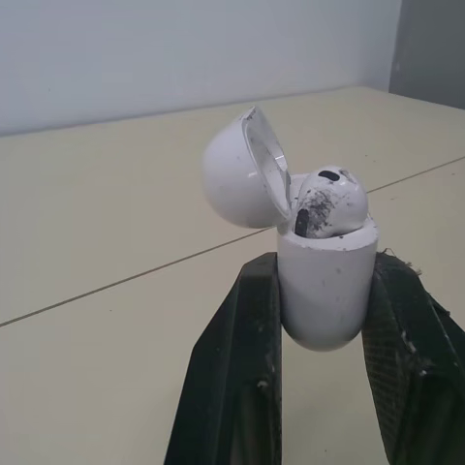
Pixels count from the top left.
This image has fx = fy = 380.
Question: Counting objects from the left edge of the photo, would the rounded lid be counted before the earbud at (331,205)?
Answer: Yes

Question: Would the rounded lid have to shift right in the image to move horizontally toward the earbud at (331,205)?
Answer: Yes

